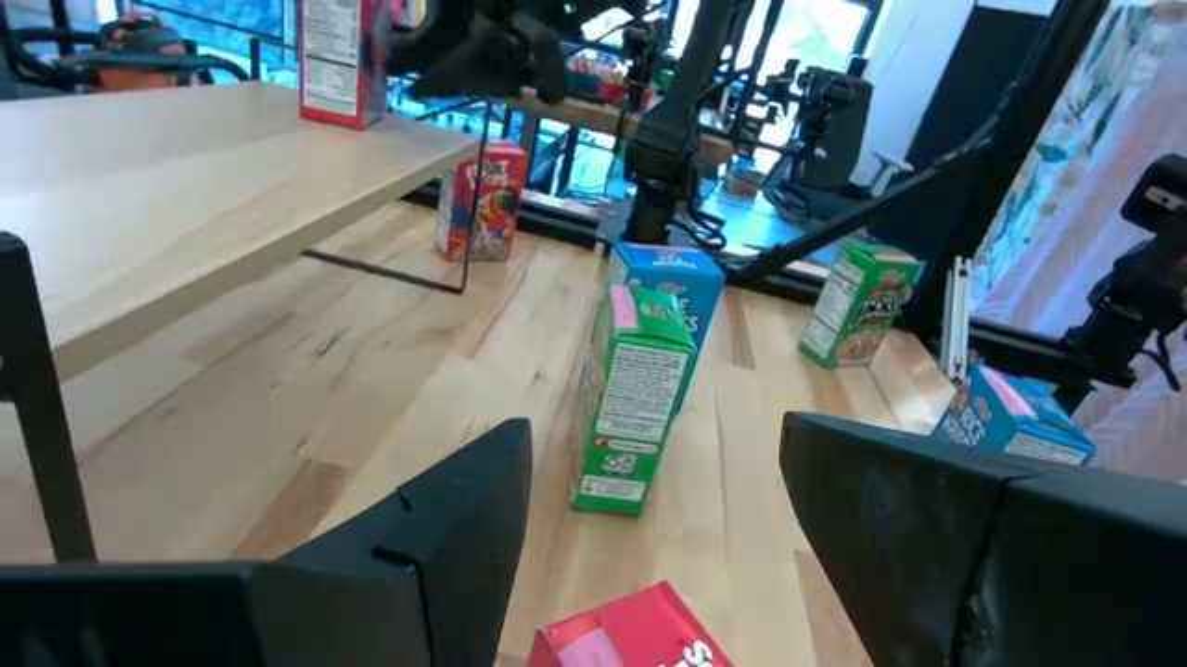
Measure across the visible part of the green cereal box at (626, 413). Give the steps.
True size: about 13.2 cm
Edges: (604, 509), (656, 291)
Size in the image = sqrt((656 - 604)^2 + (509 - 291)^2) = 224 px
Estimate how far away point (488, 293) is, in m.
0.591
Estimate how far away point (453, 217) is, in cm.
61.6
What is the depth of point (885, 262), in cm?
57.3
